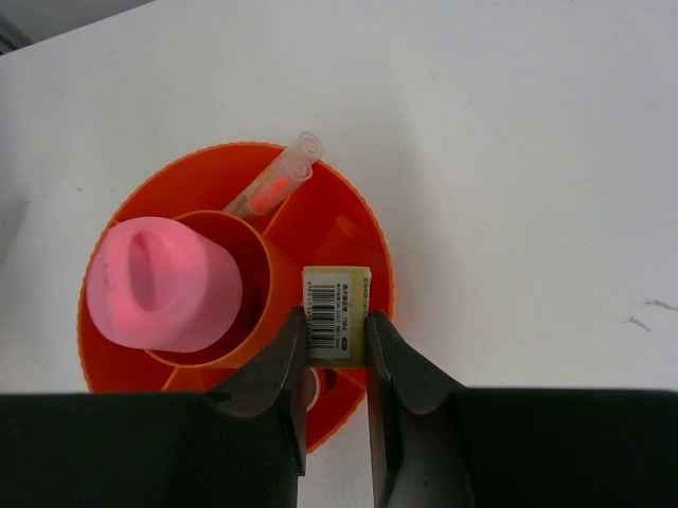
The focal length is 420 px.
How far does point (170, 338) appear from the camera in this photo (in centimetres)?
12.5

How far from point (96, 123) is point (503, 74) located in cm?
32.0

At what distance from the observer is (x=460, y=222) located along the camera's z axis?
26.9 cm

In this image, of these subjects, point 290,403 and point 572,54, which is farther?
point 572,54

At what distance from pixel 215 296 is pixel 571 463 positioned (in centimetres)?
11.6

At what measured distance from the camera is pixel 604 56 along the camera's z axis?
0.280 meters

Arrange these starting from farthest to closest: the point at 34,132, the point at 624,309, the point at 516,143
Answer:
the point at 34,132 → the point at 516,143 → the point at 624,309

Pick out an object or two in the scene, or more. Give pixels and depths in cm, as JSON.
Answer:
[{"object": "thin pink stick", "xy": [278, 180], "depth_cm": 18.0}, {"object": "barcode label", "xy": [337, 313], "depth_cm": 13.8}, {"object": "pink-capped tube", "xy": [159, 284], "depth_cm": 12.3}]

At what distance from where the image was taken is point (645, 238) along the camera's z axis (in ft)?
0.812

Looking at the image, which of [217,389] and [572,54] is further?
[572,54]

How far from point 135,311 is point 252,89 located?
25.1 centimetres

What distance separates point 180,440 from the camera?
0.128 feet

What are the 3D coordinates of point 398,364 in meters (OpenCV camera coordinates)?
(0.012, 0.024, 0.094)

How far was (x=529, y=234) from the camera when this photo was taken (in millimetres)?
259

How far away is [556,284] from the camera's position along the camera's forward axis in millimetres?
250

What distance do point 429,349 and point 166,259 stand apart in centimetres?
17.4

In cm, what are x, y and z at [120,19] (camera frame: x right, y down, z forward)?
(-20.1, -21.3, 36.5)

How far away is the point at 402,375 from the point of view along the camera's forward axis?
8.8cm
